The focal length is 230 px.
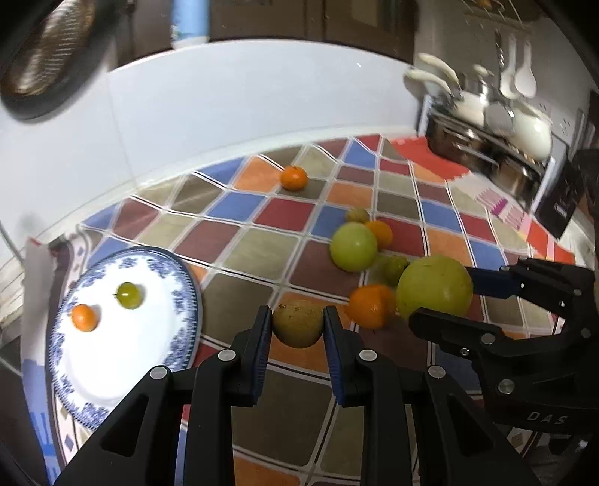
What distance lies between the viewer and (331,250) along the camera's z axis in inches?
8.91

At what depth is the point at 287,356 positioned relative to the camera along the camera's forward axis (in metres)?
0.172

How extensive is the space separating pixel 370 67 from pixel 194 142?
403 millimetres

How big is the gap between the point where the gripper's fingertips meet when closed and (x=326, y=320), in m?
0.025

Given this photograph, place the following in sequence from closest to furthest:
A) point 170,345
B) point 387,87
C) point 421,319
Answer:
point 421,319
point 170,345
point 387,87

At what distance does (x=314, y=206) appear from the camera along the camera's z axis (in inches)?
12.52

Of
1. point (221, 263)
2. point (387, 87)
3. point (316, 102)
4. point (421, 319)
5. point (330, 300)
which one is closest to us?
point (421, 319)

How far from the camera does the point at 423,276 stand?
4.72 inches

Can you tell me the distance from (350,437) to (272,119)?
0.447 metres

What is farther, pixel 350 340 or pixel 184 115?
pixel 184 115

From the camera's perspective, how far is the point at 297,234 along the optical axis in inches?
10.82

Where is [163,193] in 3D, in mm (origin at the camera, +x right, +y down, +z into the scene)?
(-208, -95, 307)

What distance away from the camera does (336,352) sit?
0.287 ft

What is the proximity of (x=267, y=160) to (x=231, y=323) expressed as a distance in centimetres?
28.1

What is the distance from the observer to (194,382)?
0.063 m

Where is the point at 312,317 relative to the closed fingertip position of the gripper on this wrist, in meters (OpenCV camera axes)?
(0.008, -0.003, -0.019)

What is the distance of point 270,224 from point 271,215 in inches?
0.72

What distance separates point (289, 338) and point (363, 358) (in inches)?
1.68

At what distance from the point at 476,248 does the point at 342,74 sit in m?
0.403

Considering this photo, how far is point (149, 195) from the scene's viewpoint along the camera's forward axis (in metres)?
0.296

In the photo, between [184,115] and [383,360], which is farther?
[184,115]

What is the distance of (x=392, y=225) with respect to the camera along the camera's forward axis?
0.951 ft

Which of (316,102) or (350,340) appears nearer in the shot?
(350,340)

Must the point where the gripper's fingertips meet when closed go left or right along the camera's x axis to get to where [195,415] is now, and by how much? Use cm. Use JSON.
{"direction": "left", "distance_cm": 2.9}

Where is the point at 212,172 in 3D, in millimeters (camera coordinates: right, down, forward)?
(-134, -130, 332)

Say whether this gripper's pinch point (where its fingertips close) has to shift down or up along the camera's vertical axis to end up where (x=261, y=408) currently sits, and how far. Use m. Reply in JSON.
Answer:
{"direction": "down", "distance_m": 0.079}

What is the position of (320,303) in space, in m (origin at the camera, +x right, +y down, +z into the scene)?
(0.021, 0.045, 0.208)
